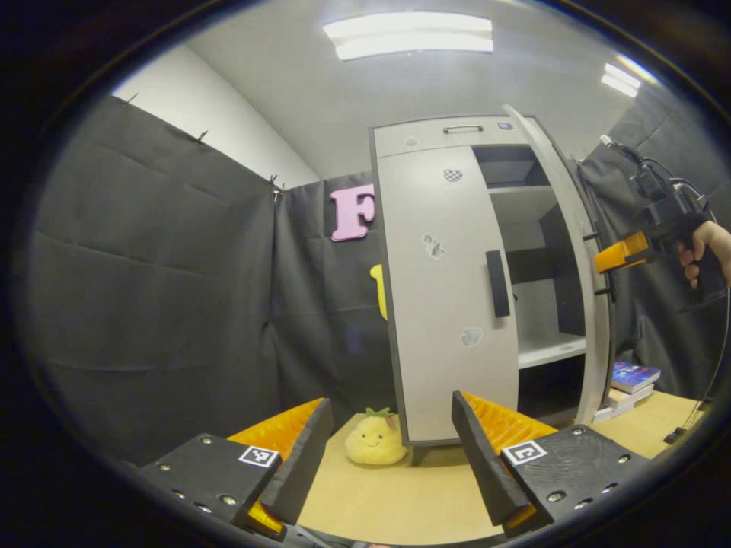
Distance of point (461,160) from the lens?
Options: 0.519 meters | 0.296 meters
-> 0.519 meters
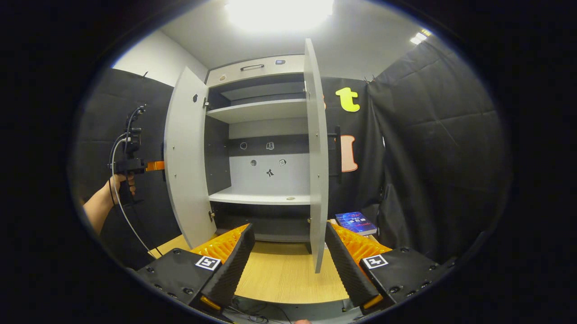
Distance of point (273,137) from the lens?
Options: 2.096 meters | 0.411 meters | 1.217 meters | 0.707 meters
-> 0.707 meters
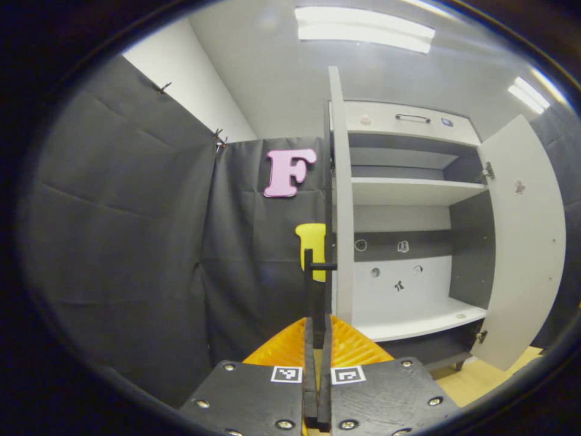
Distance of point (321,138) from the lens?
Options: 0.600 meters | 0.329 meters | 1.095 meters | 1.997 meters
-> 1.095 meters
